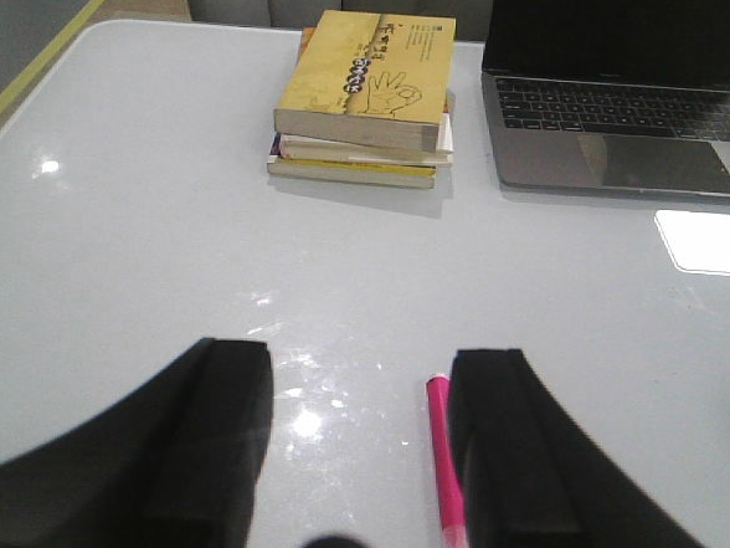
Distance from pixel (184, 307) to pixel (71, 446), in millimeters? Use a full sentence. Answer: The estimated distance from pixel (184, 307) to pixel (71, 446) is 381 mm.
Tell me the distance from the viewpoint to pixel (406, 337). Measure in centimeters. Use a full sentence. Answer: Along the camera's viewing axis, pixel (406, 337) is 43.6 cm out.
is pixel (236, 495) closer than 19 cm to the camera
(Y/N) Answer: Y
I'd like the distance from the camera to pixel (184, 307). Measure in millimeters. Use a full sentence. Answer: Measured from the camera, pixel (184, 307) is 445 mm away.
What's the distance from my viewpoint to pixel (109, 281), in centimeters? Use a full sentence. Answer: Pixel (109, 281) appears at a camera distance of 46.0 cm.
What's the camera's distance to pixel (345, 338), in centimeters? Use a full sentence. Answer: From the viewpoint of this photo, pixel (345, 338) is 43.3 cm away.
